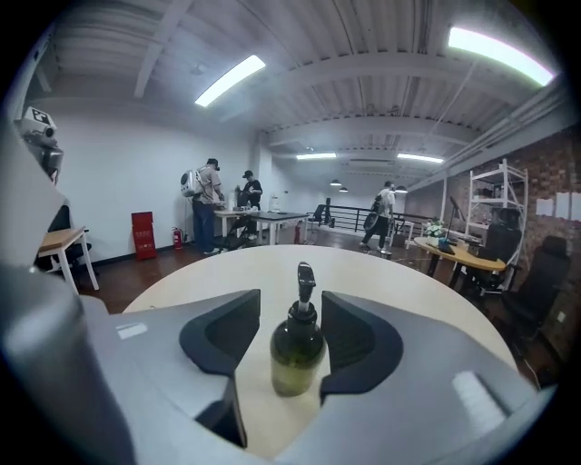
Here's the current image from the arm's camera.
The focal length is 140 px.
farther from lens, pixel (230, 161) or pixel (231, 319)	pixel (230, 161)
Euclidean pixel (231, 319)–pixel (230, 161)	2.99m
range to pixel (201, 174)	1.68m
depth reading for pixel (228, 157)	2.37m
depth offset pixel (292, 116) relative to pixel (346, 110)	0.38m
dist pixel (346, 110) to pixel (292, 116)	1.00m
pixel (242, 134) range from camera	2.48m
